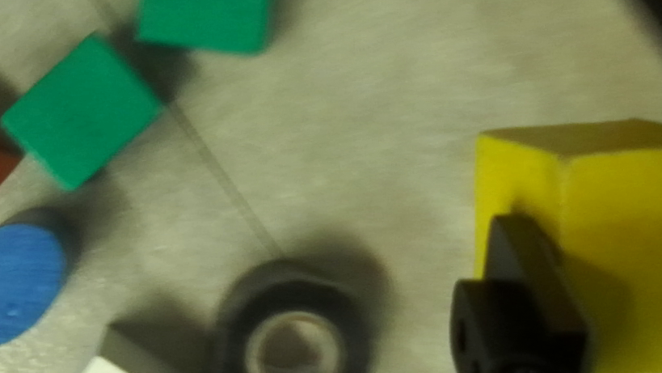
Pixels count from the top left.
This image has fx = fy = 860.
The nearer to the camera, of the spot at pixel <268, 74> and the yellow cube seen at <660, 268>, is the yellow cube seen at <660, 268>.
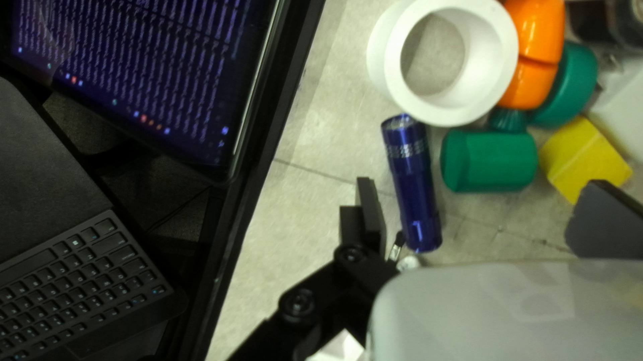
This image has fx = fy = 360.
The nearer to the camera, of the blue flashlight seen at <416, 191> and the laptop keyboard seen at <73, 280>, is the blue flashlight.
